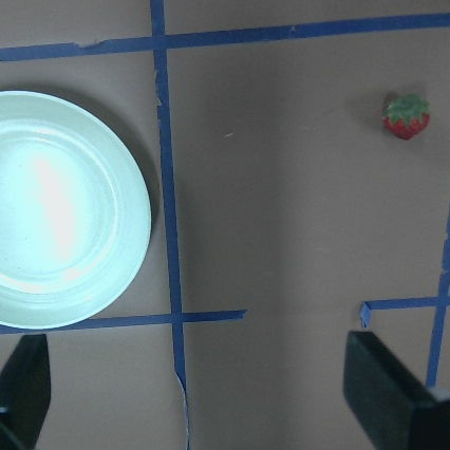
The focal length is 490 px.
**Question:** What direction, left or right, puts the gripper in line with the plate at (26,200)?
a. left b. right
**Answer:** a

**Question:** Work out whether, in its camera frame, the gripper shifts up or down to point straight at the strawberry.
a. up b. down
**Answer:** a

**Question:** How far apart sideways are the gripper tips and the strawberry, and in what direction?
a. 16.1 centimeters to the right b. 16.1 centimeters to the left
**Answer:** a

